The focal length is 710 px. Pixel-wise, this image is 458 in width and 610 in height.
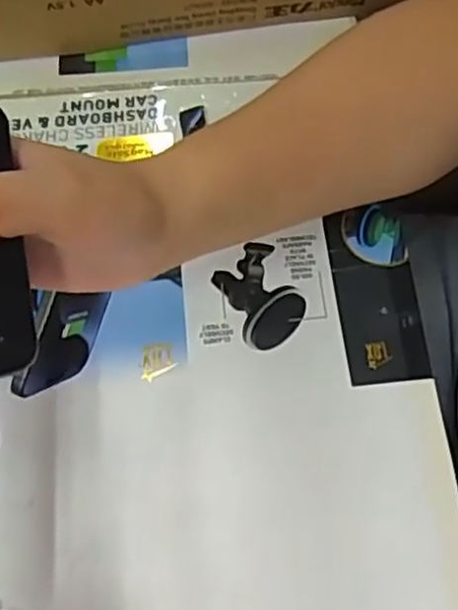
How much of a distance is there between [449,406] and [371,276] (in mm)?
167

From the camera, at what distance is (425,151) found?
34.1cm

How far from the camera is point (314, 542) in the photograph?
0.342 m

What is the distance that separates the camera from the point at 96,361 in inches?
14.02

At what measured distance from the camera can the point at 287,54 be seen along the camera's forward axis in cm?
41.9

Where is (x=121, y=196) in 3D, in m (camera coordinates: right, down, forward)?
(-0.038, -0.039, 0.248)

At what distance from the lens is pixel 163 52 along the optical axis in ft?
1.357

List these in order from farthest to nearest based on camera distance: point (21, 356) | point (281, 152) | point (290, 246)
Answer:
point (290, 246) → point (281, 152) → point (21, 356)

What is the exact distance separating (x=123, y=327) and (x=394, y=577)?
0.551 feet

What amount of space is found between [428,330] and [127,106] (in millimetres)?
260

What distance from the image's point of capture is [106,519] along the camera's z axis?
342 millimetres

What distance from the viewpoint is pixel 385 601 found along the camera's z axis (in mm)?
332

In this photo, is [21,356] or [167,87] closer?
[21,356]

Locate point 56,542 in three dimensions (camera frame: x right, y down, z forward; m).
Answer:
(-0.076, 0.103, 0.336)

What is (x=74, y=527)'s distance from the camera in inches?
13.34

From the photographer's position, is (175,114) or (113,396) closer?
(113,396)

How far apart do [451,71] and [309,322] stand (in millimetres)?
146

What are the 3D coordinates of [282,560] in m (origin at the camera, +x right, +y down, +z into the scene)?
(0.024, 0.112, 0.340)

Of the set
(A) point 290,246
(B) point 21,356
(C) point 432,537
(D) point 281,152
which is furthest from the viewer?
(A) point 290,246

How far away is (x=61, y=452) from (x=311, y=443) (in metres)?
0.117

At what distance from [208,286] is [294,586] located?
0.464 feet

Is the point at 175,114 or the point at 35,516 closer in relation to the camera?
the point at 35,516

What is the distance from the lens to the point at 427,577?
0.333 metres
